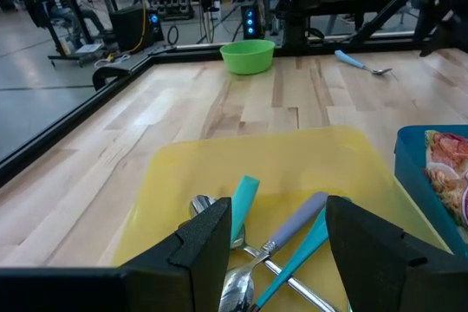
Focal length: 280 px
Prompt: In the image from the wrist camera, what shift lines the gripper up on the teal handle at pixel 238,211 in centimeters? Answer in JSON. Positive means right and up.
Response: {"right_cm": -2, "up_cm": -6}

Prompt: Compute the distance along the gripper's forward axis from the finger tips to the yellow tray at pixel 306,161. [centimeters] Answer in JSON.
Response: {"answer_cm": 15}

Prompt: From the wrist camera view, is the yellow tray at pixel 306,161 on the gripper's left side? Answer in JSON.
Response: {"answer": false}

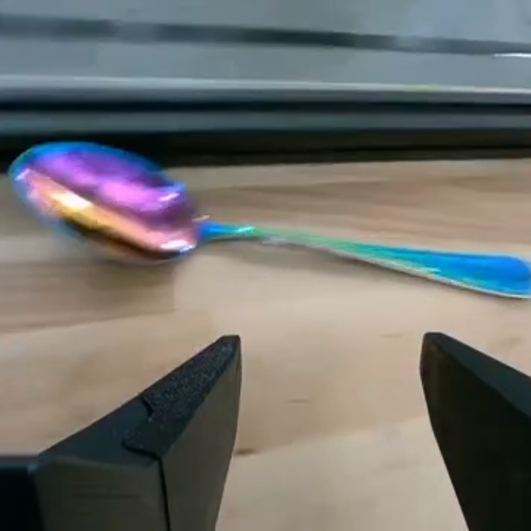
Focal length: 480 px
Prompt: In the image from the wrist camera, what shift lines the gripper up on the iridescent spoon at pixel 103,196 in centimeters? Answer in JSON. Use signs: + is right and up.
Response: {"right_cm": -6, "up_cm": 3}

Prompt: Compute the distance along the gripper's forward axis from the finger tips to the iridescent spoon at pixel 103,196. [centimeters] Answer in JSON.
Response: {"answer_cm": 3}

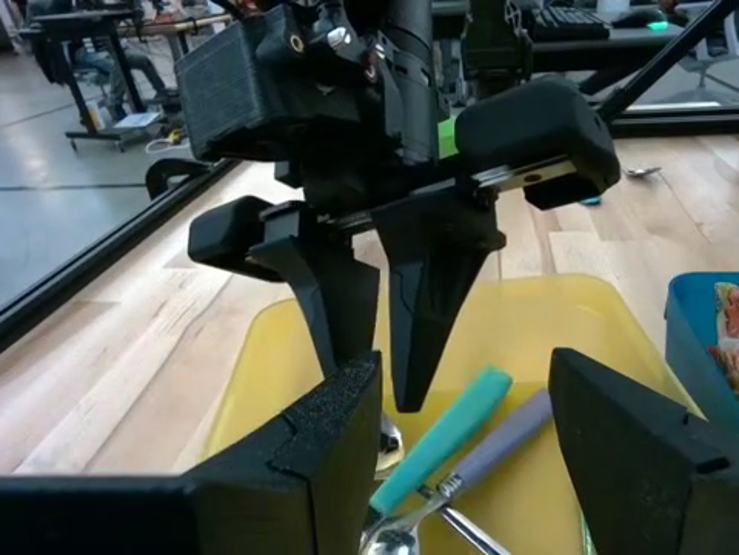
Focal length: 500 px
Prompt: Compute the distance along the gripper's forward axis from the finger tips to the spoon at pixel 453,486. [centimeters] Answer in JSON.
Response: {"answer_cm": 8}

